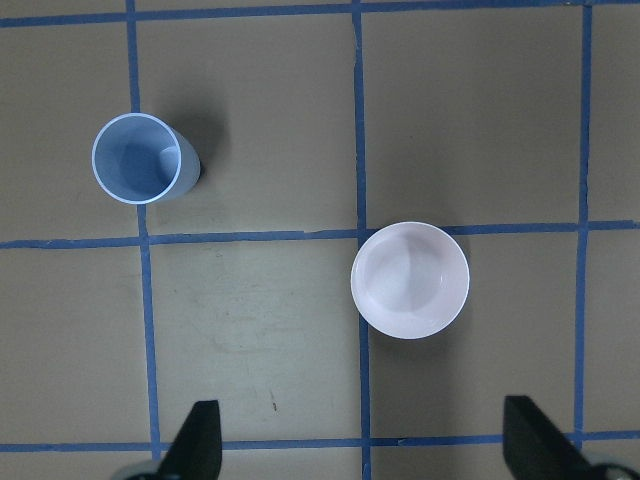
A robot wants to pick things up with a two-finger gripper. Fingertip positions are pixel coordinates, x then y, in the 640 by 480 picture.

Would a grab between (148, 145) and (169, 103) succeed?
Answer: Yes

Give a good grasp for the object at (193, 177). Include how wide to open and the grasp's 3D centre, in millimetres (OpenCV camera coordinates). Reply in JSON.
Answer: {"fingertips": [[149, 112], [156, 207]], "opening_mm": 90, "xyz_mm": [-164, -75, 440]}

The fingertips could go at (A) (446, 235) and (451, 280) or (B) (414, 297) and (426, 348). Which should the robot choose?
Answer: B

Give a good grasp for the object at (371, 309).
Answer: [[423, 288], [455, 328]]

